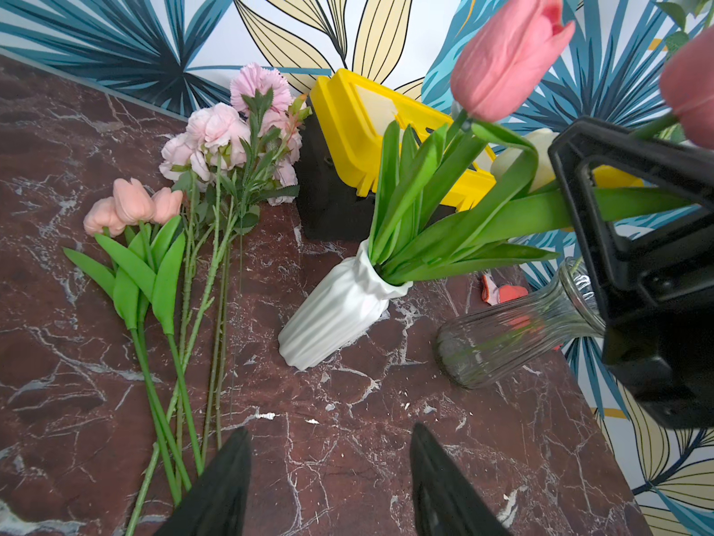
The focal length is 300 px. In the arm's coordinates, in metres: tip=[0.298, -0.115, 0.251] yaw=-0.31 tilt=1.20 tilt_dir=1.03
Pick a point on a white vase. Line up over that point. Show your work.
White vase: at (346, 304)
Going straight down, the gripper lands at: (189, 488)
Gap right in the image ≈ 0.067 m
Gap up in the image ≈ 0.112 m
Image right, in the arm's axes = (cos(yaw), sin(yaw)) = (cos(-0.31), sin(-0.31)) = (0.952, -0.305)
Image up, in the arm's axes = (-sin(yaw), cos(yaw)) = (0.305, 0.952)
Move = gap right × image right + gap up × image up = 0.067 × (0.952, -0.305) + 0.112 × (0.305, 0.952) = (0.098, 0.086) m
Target = tip + move = (0.298, -0.115) + (0.098, 0.086) = (0.396, -0.029) m
Length of the move = √(0.098² + 0.086²) = 0.130 m
Lined up before moving (within 0.02 m)? 0.130 ≥ 0.02, so no
